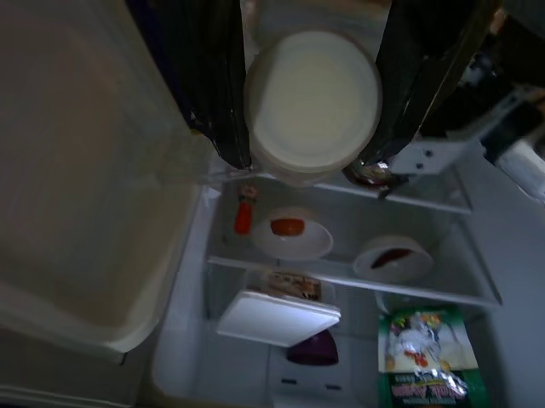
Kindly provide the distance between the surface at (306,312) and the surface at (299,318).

2.3 centimetres

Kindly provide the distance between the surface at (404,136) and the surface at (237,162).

4.6 centimetres

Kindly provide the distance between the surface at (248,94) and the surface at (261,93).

0.3 centimetres

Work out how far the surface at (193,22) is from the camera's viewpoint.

6.1 centimetres

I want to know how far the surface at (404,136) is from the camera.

8.7 centimetres

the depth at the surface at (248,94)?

8.3 centimetres

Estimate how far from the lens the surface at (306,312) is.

45.8 centimetres

